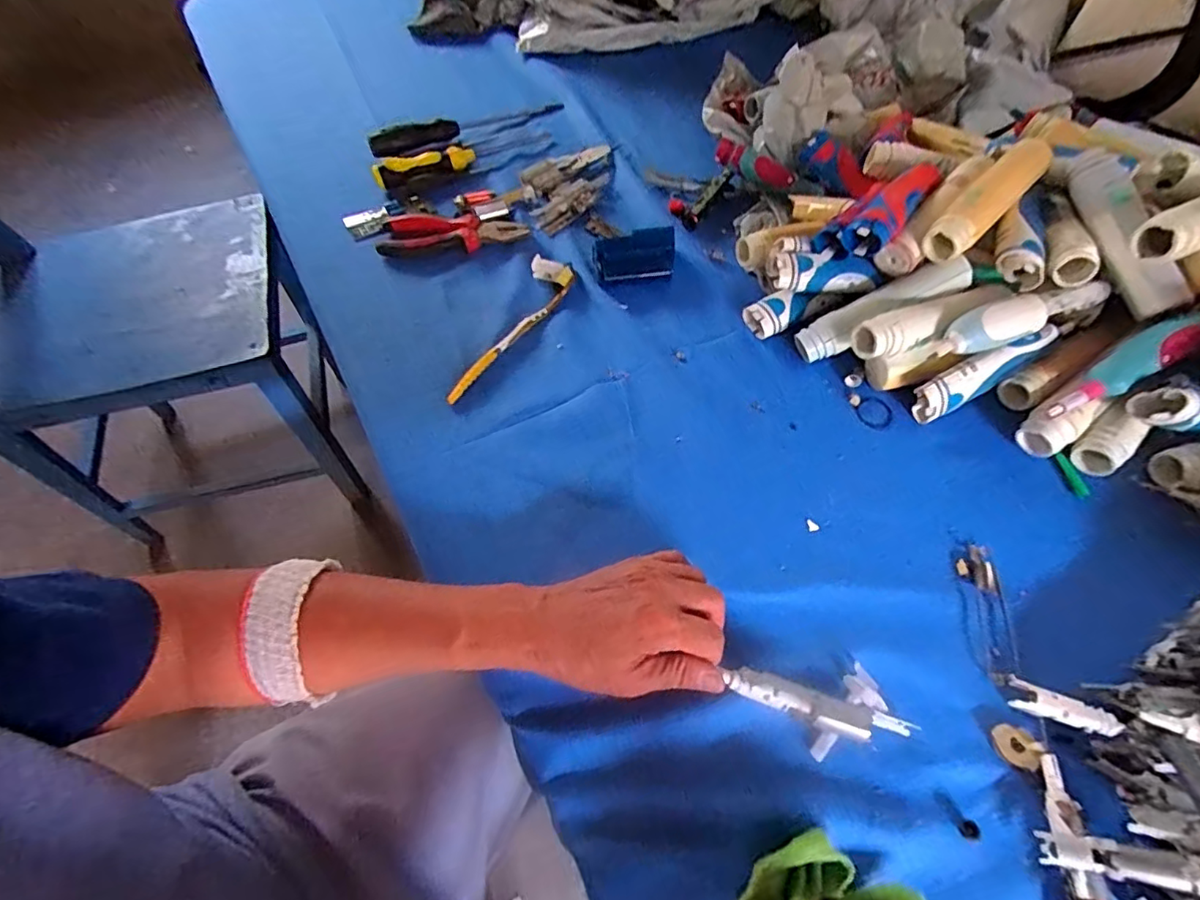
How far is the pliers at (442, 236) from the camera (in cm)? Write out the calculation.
Edge pixels: (376, 243), (528, 234)
True size parallel to the image plane ≈ 16.3 cm
Apparent size = √((528 - 376)² + (243 - 234)²) = 152 px
Focal length ≈ 560 px
Distance from the camera = focal length · true size / apparent size = 560 · 16.3 / 152 = 60.1 cm
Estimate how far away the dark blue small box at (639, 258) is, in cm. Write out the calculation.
Edge pixels: (594, 259), (675, 250)
True size parallel to the image plane ≈ 8.1 cm
Apparent size = √((675 - 594)² + (259 - 250)²) = 81 px
Distance from the camera = focal length · true size / apparent size = 560 · 8.1 / 81 = 56.0 cm
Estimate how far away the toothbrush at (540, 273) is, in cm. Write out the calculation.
Edge pixels: (545, 257), (453, 405)
True size parallel to the image plane ≈ 16.2 cm
Apparent size = √((545 - 453)² + (405 - 257)²) = 174 px
Distance from the camera = focal length · true size / apparent size = 560 · 16.2 / 174 = 52.1 cm
